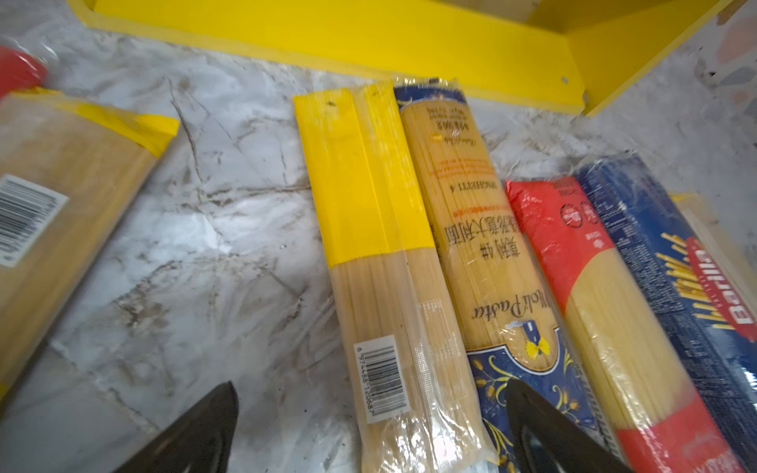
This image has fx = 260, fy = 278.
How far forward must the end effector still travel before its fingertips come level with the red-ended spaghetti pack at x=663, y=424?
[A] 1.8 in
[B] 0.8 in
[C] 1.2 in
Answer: [A] 1.8 in
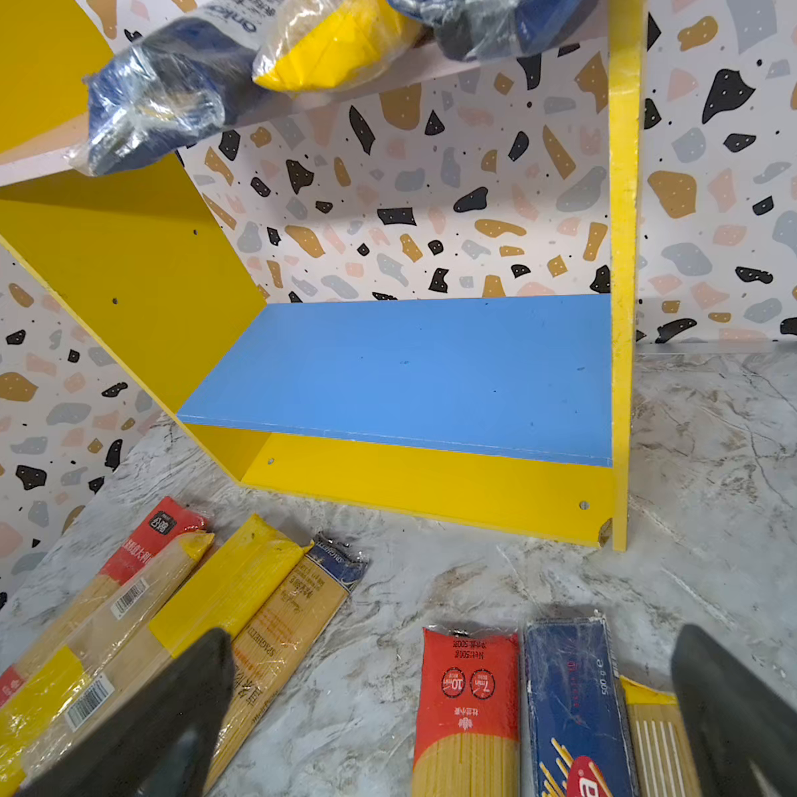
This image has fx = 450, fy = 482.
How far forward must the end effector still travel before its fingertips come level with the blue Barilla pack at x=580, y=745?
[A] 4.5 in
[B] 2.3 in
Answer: [A] 4.5 in
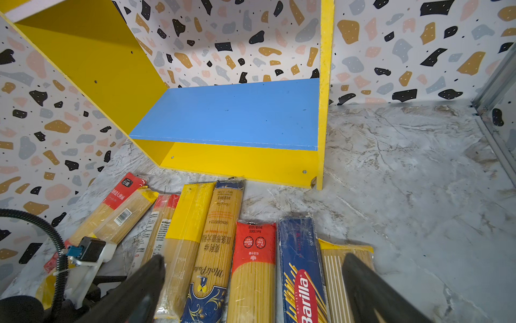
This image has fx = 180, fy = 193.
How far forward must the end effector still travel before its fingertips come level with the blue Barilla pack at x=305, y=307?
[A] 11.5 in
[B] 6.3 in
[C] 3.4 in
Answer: [C] 3.4 in
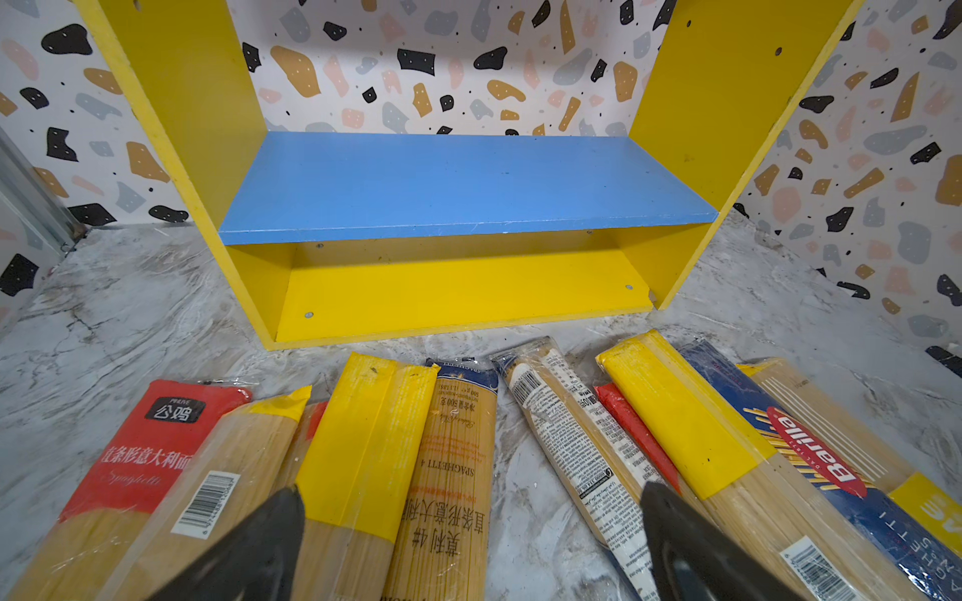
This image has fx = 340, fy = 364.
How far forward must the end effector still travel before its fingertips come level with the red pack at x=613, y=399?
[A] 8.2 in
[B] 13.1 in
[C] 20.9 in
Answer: [A] 8.2 in
